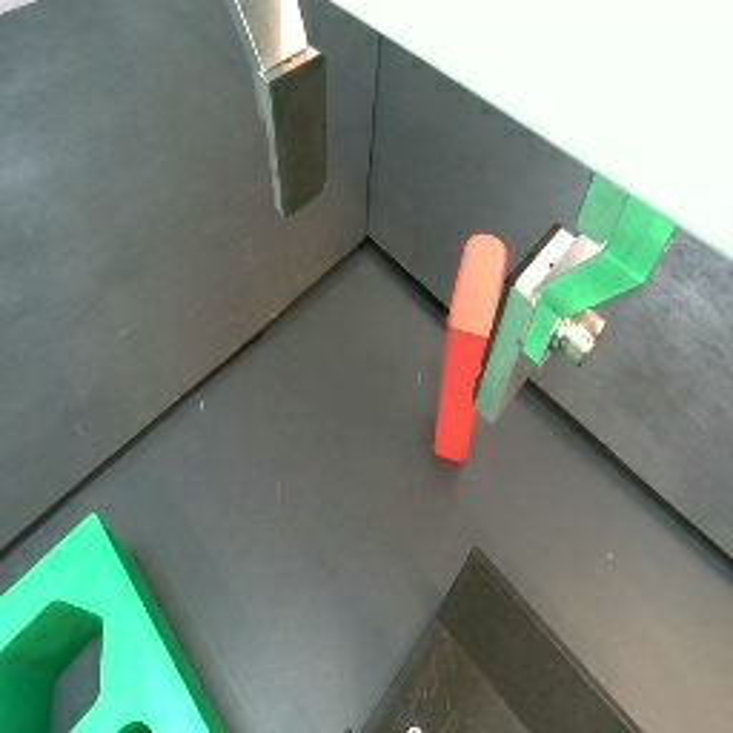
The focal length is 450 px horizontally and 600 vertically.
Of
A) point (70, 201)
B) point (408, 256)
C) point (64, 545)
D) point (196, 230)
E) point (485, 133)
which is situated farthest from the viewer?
point (408, 256)

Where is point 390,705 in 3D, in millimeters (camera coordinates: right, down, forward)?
(18, 135, 239)

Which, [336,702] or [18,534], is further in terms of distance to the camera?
[18,534]

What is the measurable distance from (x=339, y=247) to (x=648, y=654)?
1.012ft

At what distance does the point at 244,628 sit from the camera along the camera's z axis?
0.263 metres

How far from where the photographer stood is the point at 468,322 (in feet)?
0.792

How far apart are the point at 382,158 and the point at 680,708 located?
0.357 m

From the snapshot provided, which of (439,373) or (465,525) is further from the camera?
(439,373)

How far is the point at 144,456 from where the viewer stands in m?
0.315

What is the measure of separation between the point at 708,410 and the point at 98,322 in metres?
0.397

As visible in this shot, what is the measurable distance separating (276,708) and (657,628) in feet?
0.735

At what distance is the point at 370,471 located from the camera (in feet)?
1.017

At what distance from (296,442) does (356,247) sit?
16.0 centimetres

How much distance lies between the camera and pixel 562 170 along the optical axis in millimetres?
324

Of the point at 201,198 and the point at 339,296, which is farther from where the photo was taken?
the point at 339,296

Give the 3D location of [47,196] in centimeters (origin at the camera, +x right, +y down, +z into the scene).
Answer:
(-19.7, -8.3, 28.2)

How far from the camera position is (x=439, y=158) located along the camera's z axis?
37.4cm

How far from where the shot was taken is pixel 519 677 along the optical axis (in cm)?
23.5

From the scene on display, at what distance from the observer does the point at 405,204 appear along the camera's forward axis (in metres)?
0.390

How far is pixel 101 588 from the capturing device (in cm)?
22.4

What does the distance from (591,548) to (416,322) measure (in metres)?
0.177

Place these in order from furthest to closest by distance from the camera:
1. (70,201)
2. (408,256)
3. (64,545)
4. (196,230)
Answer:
(408,256) → (196,230) → (70,201) → (64,545)

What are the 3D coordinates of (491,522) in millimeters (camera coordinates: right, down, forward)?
(87, 75, 293)
